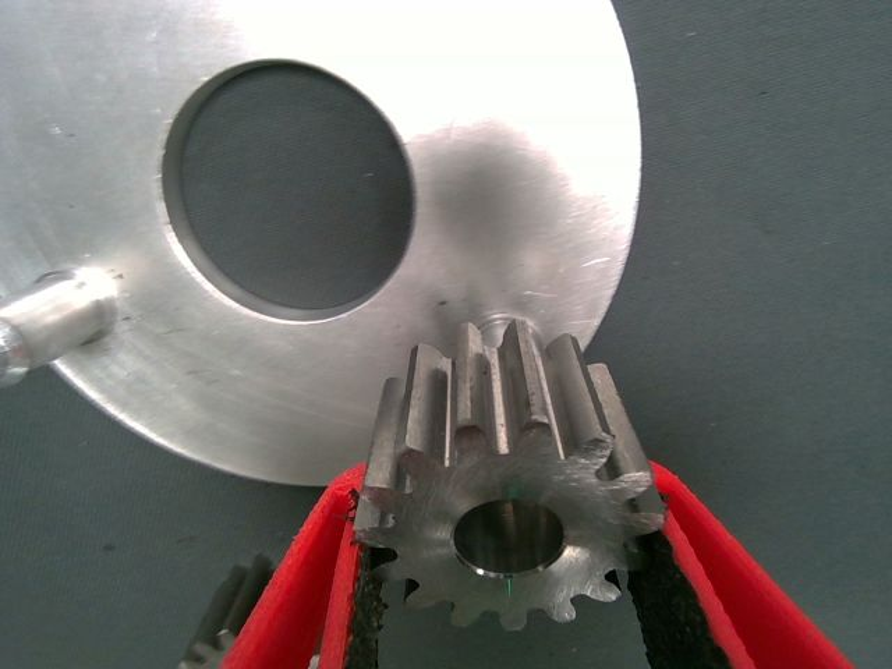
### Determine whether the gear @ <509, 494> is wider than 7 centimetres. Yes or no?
No.

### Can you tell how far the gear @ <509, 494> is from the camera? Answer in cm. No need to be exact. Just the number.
7

